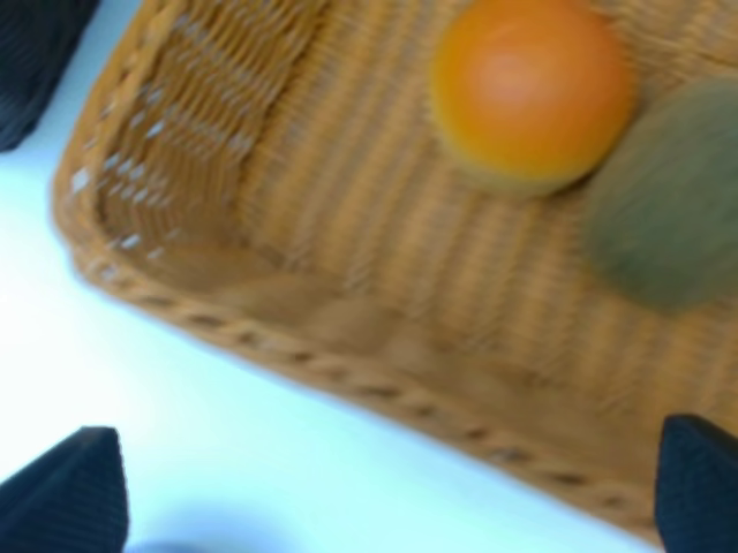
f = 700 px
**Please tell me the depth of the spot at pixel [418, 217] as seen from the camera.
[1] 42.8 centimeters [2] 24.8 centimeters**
[2]

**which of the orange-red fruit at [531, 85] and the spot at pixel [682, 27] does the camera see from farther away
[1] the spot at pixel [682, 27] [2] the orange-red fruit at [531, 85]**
[1]

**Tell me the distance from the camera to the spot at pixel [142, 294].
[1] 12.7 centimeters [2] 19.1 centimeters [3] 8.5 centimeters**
[2]

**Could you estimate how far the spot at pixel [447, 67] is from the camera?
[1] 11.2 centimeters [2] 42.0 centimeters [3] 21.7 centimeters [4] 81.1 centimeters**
[3]

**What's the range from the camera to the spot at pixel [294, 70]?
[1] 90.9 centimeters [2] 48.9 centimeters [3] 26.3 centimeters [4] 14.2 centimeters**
[3]

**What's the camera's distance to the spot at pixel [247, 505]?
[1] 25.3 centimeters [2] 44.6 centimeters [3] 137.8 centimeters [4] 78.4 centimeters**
[1]

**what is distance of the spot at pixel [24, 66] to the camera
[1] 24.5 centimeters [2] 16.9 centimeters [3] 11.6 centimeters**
[1]

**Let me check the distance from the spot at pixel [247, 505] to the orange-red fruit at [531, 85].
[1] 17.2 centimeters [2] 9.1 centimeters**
[1]

